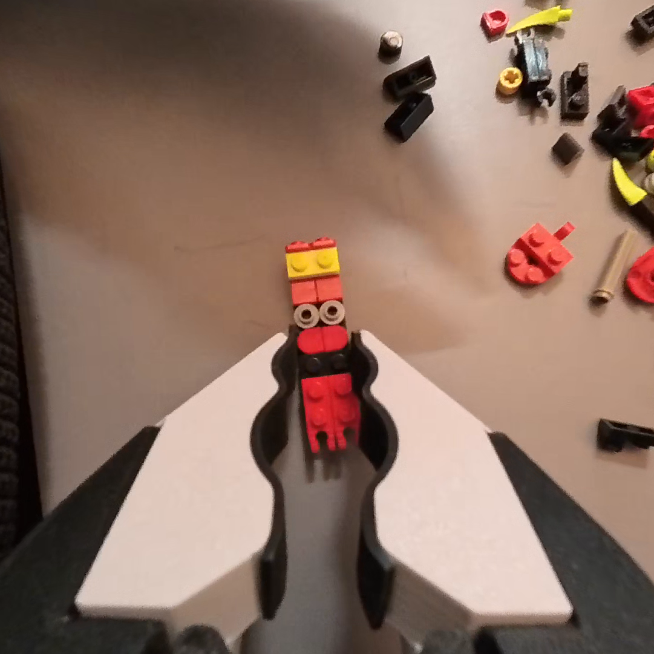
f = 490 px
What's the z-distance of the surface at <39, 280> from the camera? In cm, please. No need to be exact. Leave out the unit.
17
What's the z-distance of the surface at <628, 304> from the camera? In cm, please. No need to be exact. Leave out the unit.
16
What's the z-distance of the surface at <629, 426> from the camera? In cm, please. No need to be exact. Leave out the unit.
14
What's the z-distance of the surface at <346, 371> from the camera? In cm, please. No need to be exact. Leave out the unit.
15
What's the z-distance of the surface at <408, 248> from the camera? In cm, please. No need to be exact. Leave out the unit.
17
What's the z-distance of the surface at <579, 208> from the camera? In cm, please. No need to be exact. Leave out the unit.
17
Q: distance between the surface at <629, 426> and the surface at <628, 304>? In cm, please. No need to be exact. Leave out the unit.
4
